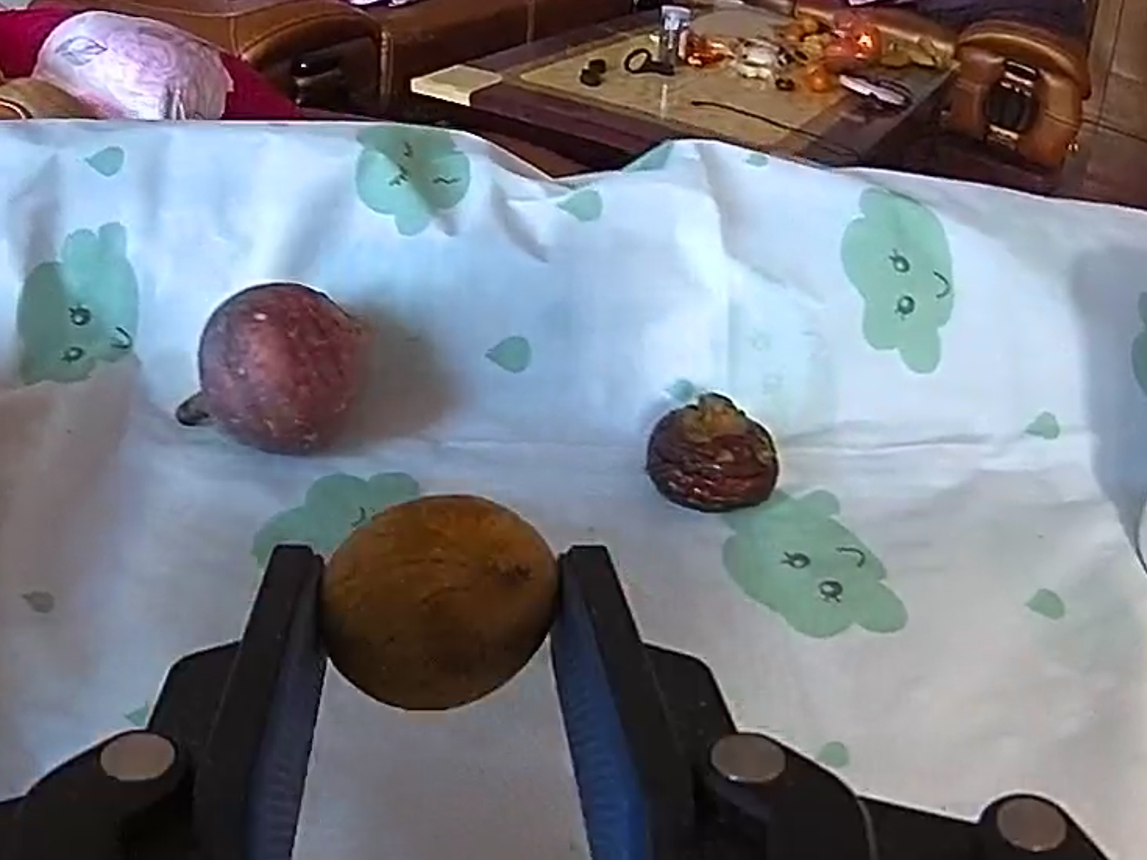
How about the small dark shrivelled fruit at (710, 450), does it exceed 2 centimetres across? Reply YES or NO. YES.
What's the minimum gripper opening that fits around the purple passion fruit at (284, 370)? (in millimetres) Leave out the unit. 48
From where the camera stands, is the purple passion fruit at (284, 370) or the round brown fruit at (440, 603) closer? round brown fruit
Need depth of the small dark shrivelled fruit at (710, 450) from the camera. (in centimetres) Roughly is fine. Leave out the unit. 26
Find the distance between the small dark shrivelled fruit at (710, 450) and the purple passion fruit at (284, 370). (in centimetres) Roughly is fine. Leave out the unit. 12
